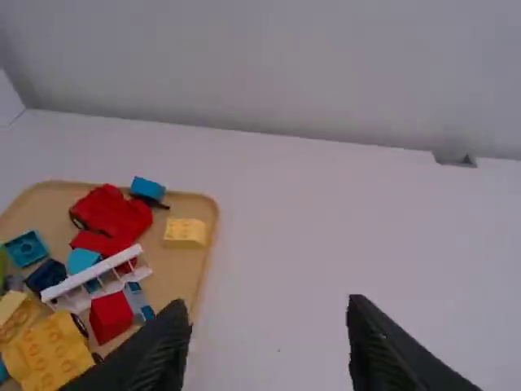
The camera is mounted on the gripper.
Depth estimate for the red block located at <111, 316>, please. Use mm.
It's 298 millimeters away.
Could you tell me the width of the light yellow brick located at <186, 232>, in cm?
It's about 3.4 centimeters across.
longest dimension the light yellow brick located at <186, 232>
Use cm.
I'd guess 4.9 centimeters.
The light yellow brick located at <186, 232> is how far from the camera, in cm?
Around 37.6 centimeters.
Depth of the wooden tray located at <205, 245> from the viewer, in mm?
Roughly 385 millimeters from the viewpoint.
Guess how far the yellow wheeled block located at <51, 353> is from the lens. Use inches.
10.9 inches, roughly.
